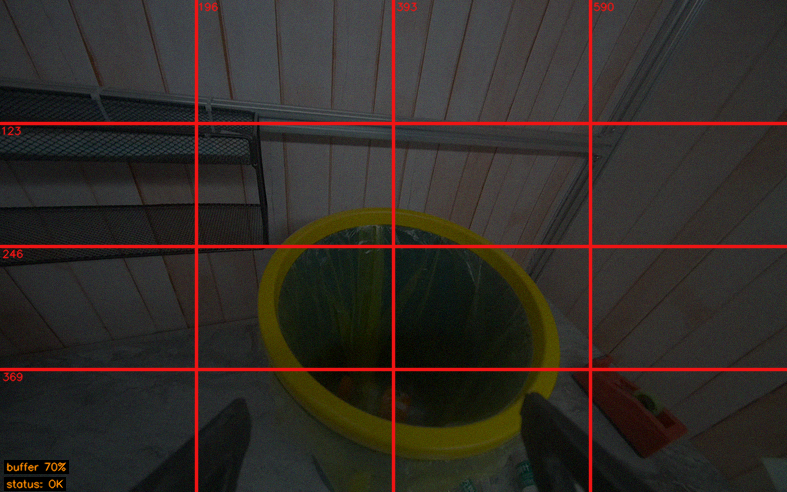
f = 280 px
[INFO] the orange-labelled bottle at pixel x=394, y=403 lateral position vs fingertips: Right by 0.017m
